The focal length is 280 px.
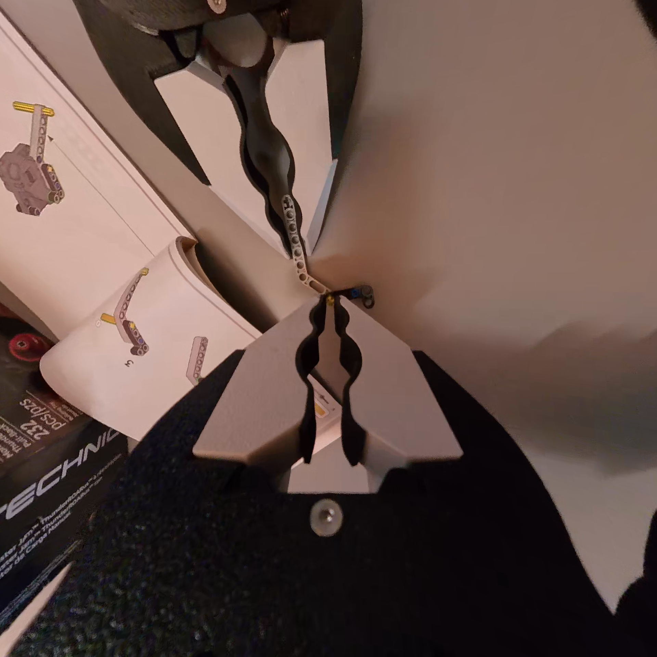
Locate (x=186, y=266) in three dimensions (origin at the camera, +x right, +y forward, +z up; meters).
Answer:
(-0.077, 0.150, 0.034)

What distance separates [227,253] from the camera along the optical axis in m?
0.189

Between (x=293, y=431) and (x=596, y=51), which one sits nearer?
(x=293, y=431)

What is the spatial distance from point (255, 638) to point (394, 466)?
3.9 centimetres

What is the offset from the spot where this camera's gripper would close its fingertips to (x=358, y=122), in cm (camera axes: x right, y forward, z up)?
(1.9, 1.8, 11.3)

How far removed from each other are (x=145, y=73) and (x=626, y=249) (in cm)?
28.1

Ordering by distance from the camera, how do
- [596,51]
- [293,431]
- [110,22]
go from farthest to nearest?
1. [596,51]
2. [110,22]
3. [293,431]

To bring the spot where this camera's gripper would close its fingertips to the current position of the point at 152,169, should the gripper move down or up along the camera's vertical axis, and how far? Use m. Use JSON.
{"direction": "up", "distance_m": 0.089}

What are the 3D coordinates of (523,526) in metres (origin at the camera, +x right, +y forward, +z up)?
(0.037, 0.052, -0.038)

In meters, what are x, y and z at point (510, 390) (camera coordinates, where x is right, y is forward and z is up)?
(0.138, 0.208, -0.047)

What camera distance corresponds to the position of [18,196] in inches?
7.14

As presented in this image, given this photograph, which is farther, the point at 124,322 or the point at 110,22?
the point at 124,322

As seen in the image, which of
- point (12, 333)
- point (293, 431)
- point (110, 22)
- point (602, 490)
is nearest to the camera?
point (293, 431)

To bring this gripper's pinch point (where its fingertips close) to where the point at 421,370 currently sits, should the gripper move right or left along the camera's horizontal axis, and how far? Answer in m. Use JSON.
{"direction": "right", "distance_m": 0.030}

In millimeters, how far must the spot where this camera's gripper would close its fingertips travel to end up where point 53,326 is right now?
204

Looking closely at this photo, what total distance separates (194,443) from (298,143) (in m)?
0.126

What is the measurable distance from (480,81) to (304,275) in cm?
15.6

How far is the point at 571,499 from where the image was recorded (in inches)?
9.00

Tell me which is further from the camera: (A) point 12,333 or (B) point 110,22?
(A) point 12,333

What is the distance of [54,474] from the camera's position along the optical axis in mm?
162

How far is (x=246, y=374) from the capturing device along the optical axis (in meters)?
0.087

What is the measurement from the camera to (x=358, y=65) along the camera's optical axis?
0.105 metres

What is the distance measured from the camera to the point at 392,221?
183mm

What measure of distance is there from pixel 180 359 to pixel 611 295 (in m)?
0.294

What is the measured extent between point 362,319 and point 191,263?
11.4cm

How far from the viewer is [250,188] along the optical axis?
0.137 m

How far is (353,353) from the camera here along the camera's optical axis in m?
0.099
